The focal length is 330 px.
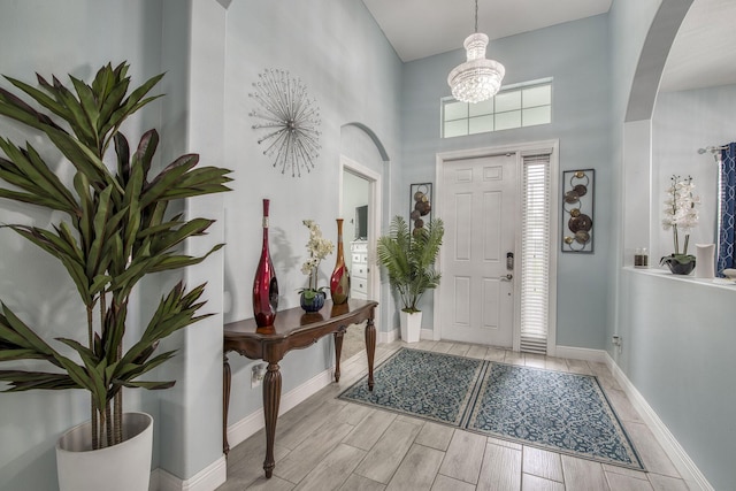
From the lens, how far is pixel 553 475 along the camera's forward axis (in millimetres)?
1783

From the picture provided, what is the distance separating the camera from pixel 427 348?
393 cm

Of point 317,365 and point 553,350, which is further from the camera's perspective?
point 553,350

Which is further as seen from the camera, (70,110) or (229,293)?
(229,293)

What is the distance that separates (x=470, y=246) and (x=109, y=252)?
3775 millimetres

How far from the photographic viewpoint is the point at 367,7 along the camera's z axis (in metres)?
3.62

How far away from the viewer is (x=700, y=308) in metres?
1.70

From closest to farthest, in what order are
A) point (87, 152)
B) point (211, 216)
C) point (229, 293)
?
point (87, 152), point (211, 216), point (229, 293)

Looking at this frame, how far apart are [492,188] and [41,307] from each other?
13.4 feet

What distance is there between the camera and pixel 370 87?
3785mm

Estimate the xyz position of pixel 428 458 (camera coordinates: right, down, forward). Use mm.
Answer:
(348, 1227, 1920)

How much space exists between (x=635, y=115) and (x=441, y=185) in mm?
2033

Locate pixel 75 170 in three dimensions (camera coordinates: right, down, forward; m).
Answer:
(-1.19, -0.30, 1.35)

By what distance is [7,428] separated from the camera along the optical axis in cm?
116

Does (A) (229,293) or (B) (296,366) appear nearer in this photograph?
(A) (229,293)

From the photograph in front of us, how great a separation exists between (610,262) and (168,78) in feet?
13.4

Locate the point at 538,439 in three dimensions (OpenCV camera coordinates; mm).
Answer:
(1073, 1222, 2092)

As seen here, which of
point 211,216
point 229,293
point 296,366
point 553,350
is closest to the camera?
point 211,216

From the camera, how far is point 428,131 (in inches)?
175

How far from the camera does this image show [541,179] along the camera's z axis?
3.91 metres

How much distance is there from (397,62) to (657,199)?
147 inches

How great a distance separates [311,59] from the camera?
2.73m

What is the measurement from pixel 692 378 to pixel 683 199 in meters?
1.26
